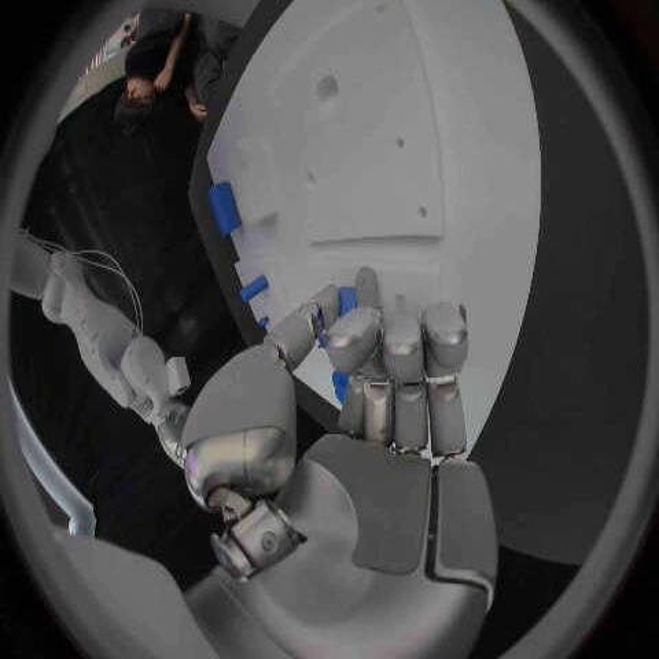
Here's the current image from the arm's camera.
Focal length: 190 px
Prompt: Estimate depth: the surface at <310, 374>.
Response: 12.8 in

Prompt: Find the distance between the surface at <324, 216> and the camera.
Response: 5.3 in

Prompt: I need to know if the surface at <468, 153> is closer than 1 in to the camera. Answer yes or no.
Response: no

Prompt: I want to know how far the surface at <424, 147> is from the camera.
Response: 2.8 in

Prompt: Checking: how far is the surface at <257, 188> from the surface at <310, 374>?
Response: 9.6 in

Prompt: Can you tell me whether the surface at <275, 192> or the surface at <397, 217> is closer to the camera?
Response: the surface at <397, 217>

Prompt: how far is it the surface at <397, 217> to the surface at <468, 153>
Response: 2.0 in

